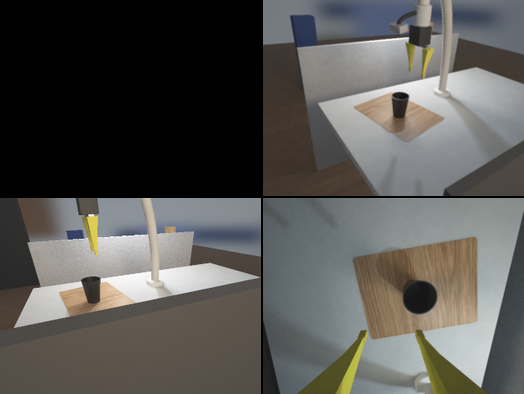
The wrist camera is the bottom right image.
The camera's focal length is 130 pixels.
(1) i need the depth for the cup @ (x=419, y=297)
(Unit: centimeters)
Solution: 37.3
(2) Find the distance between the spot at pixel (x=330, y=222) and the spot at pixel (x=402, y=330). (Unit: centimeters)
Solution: 36.0
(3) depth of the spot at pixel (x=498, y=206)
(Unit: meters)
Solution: 0.342
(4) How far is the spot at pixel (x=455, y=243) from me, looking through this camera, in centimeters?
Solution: 35.8
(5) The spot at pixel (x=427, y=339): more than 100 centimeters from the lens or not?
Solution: no
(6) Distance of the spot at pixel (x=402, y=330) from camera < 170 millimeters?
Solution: no
